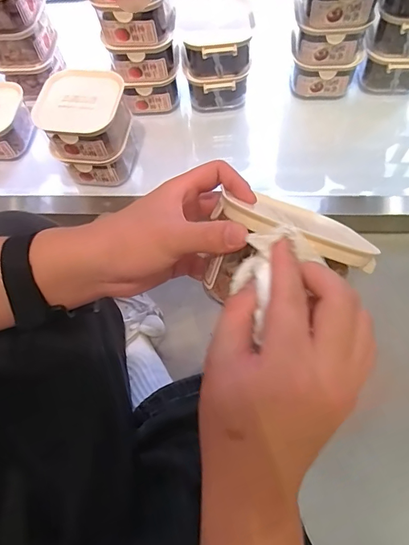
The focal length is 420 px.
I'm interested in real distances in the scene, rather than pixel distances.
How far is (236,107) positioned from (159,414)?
1.641 feet

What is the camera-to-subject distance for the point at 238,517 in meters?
0.23

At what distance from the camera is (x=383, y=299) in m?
0.59

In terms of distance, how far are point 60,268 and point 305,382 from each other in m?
0.19

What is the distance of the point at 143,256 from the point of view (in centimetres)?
29.5

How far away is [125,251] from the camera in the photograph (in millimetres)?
295

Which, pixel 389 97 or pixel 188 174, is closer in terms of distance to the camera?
pixel 188 174

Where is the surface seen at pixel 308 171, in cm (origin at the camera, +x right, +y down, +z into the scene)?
(19.8, -19.6, 79.0)

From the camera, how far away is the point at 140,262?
297 mm

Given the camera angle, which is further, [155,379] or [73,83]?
[73,83]

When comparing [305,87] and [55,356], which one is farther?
[305,87]

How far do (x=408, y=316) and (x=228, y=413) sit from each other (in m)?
0.44

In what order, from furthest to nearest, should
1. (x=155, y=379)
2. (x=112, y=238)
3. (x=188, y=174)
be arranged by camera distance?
1. (x=155, y=379)
2. (x=188, y=174)
3. (x=112, y=238)

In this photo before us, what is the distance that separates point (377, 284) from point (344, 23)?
36.9cm

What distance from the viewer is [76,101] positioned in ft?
1.83

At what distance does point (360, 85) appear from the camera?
0.69 meters

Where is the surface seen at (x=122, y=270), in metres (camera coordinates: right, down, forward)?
(-0.059, -0.003, 0.303)

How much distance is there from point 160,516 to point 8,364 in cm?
18.5

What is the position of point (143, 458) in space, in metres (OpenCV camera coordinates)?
(-0.059, 0.173, 0.426)

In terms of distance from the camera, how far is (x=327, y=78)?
0.65m

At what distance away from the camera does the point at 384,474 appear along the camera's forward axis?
0.53m

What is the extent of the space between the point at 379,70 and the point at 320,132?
14.3cm

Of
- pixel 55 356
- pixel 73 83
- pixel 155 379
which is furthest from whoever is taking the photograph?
pixel 73 83
